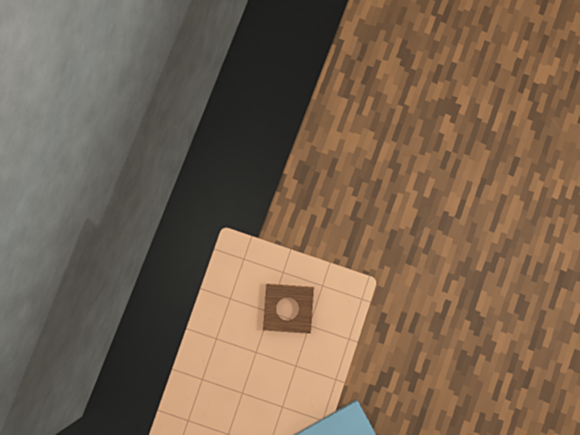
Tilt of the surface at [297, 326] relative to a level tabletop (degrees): 0
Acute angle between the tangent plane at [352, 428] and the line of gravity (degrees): 90
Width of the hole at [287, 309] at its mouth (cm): 3.1
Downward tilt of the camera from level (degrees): 84
